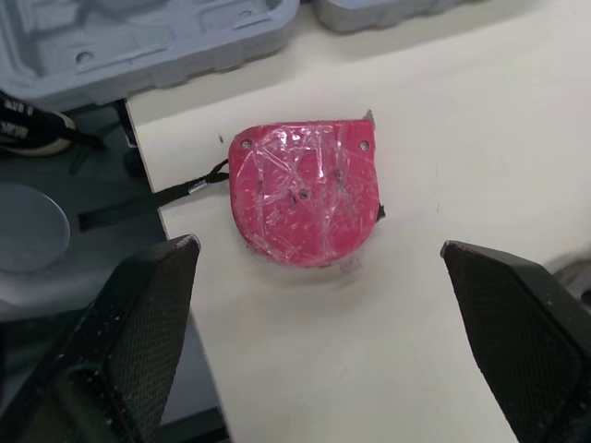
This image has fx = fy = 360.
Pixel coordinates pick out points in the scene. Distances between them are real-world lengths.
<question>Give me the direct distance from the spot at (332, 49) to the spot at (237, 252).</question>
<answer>99mm.</answer>
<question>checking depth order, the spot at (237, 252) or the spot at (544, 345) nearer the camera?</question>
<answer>The spot at (544, 345).</answer>
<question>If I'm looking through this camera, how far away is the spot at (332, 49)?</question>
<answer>159mm.</answer>
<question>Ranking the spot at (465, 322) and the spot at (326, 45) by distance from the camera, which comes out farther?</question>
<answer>The spot at (326, 45).</answer>
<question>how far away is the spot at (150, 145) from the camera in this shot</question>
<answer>148mm.</answer>
